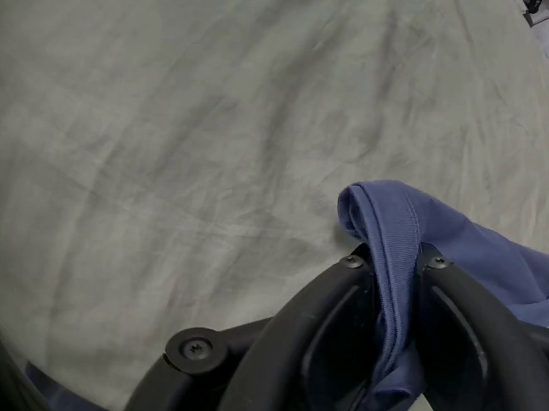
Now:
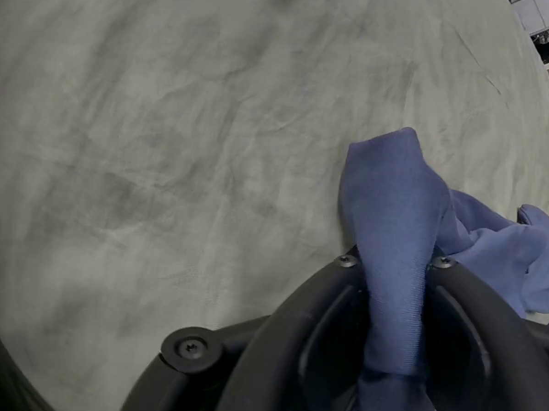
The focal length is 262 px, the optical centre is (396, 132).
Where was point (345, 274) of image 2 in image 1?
on the gripper
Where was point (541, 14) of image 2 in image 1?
out of view
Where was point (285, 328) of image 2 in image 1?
on the gripper
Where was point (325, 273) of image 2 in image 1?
on the gripper
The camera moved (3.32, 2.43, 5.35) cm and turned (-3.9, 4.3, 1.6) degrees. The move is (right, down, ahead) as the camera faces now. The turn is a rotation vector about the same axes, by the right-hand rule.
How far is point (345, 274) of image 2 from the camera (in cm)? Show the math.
Match in image 1: it moves with the camera, so can't triangulate
Depth by eye ≈ 8.1 cm
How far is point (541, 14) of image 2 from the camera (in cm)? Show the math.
Match in image 1: out of view, so can't triangulate
Depth by eye ≈ 266.8 cm
